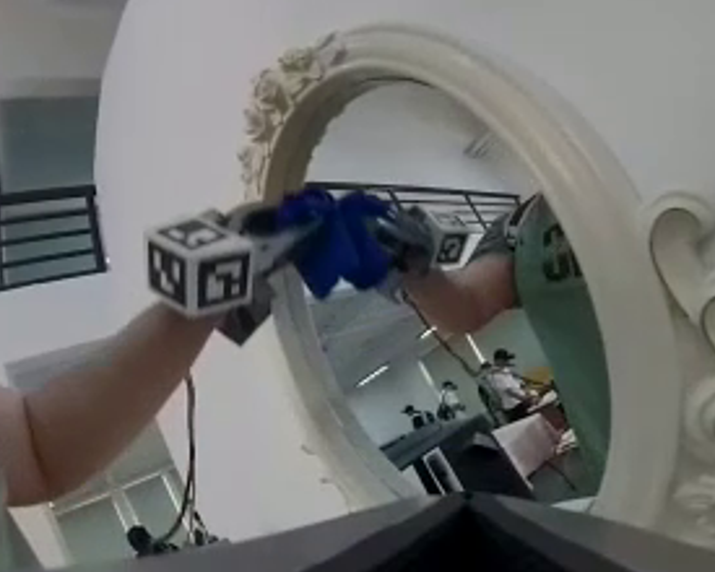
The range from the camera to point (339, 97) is 46.4 centimeters.
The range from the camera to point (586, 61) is 23.1 centimeters.
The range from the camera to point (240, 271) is 36.4 centimeters.
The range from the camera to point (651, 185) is 21.6 centimeters.
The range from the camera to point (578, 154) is 22.5 centimeters.
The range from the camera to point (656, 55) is 19.4 centimeters.
